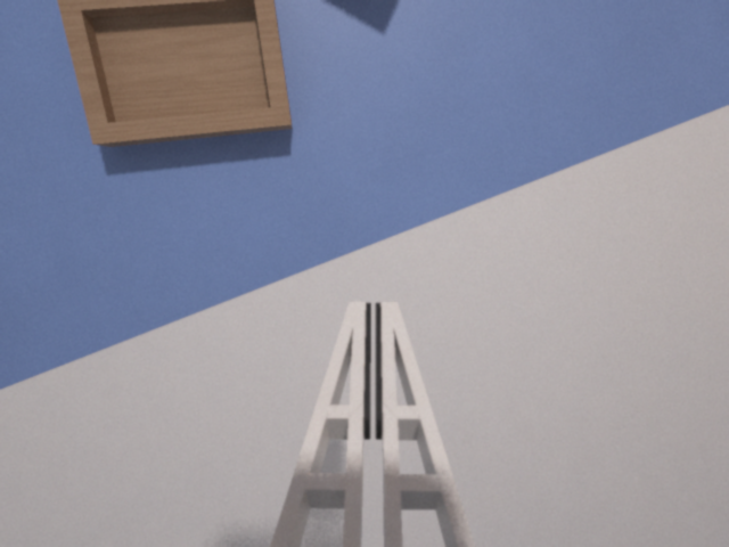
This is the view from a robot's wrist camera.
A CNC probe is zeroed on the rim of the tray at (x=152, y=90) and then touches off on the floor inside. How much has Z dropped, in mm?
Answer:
8
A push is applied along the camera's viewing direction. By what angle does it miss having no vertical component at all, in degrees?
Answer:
75
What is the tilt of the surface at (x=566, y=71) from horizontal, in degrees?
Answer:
0
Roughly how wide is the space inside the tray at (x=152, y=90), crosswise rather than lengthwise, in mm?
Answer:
39
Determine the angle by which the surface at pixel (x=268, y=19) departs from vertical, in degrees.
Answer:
90
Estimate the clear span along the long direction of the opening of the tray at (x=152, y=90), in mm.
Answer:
62
